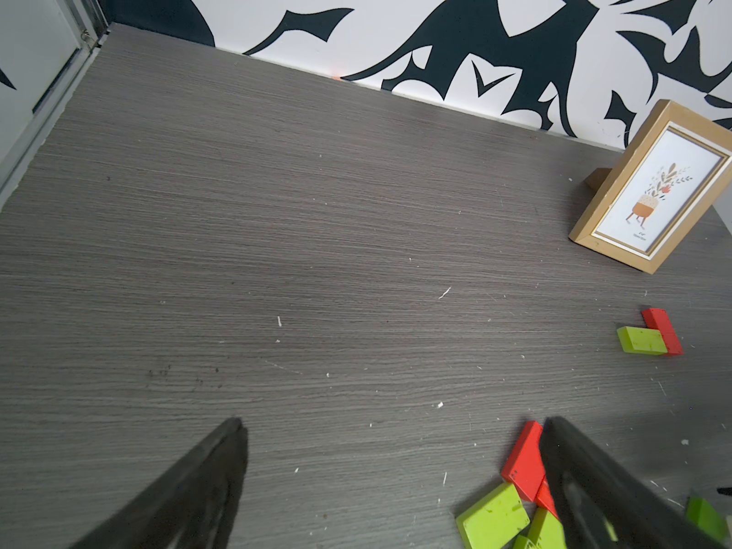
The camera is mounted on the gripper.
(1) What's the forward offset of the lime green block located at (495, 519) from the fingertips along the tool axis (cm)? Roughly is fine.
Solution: 8cm
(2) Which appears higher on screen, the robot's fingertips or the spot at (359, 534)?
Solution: the robot's fingertips
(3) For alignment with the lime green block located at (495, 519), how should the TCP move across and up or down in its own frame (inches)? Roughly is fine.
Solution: right 4in, down 8in
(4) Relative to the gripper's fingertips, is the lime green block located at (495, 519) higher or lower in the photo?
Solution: lower
